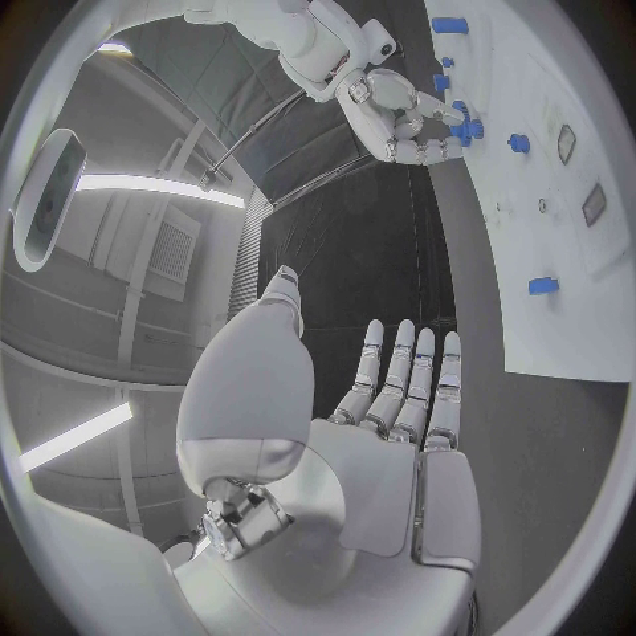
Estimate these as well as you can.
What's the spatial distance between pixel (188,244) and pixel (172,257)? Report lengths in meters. 0.24
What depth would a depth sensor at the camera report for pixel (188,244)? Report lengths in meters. 1.84
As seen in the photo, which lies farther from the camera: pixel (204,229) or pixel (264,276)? pixel (204,229)
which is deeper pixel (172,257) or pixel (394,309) pixel (172,257)
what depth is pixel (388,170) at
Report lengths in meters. 0.84
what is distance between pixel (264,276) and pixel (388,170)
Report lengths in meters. 1.02
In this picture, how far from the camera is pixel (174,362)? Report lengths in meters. 1.81
